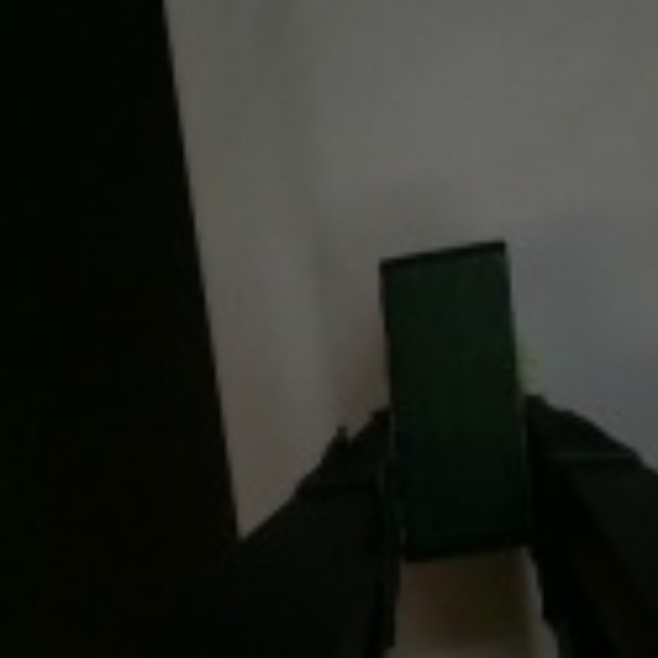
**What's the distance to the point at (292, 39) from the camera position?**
Approximately 18cm.

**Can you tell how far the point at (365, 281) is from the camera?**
Approximately 18cm.

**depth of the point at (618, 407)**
Approximately 16cm.

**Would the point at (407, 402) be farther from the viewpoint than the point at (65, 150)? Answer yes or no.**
No.

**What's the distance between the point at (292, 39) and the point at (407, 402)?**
Approximately 8cm.

